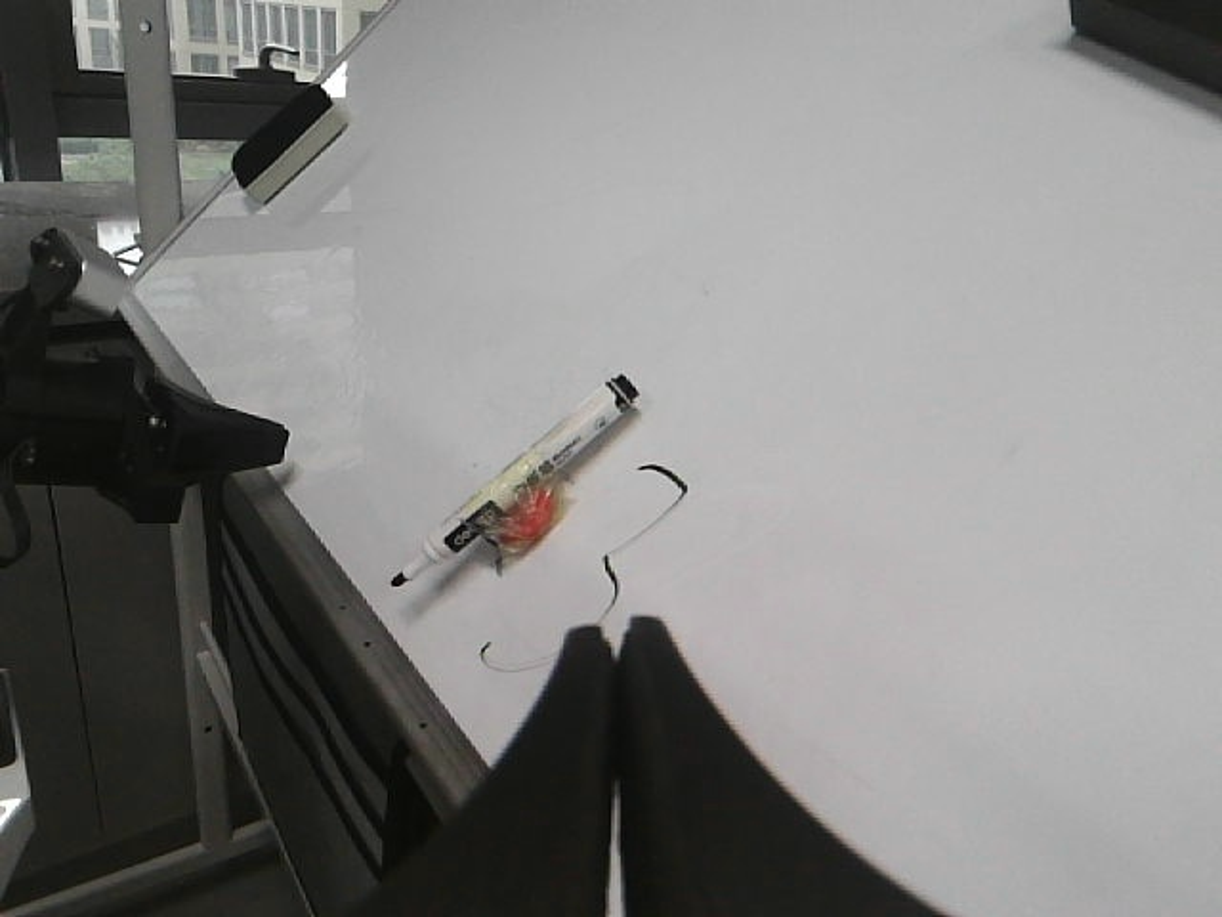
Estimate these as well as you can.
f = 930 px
> Give the true size of the board eraser at pixel x=302, y=128 along its longest axis.
A. 110 mm B. 78 mm C. 55 mm
A
> From where this photo was taken, how far away is the board eraser at pixel x=302, y=128?
A. 410 mm B. 208 mm C. 811 mm D. 1601 mm
C
